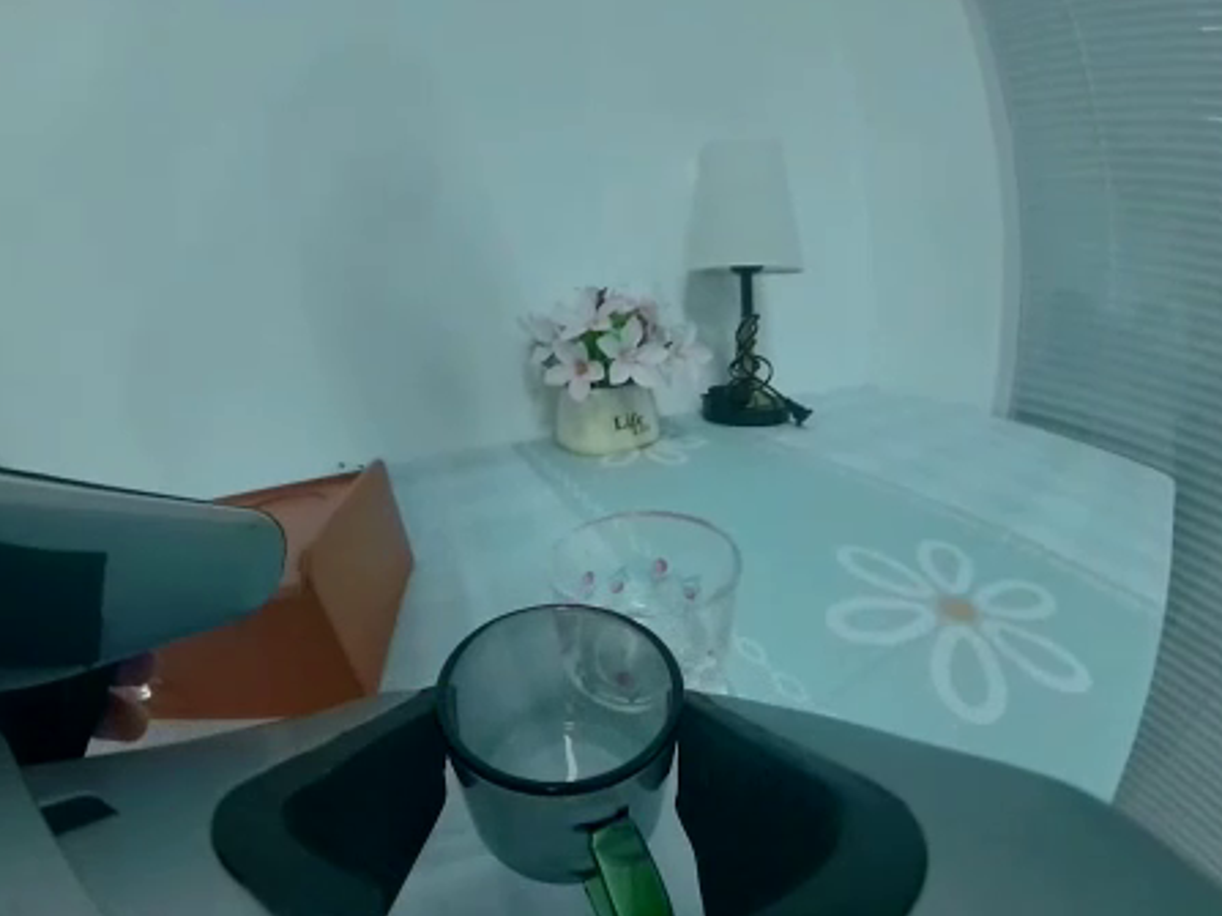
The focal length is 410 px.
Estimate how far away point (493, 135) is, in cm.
40.4
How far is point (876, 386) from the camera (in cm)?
70.8
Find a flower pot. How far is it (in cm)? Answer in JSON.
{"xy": [613, 397], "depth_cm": 44.6}
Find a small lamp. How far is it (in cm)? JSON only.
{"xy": [744, 244], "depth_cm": 44.1}
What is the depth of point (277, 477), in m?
0.471
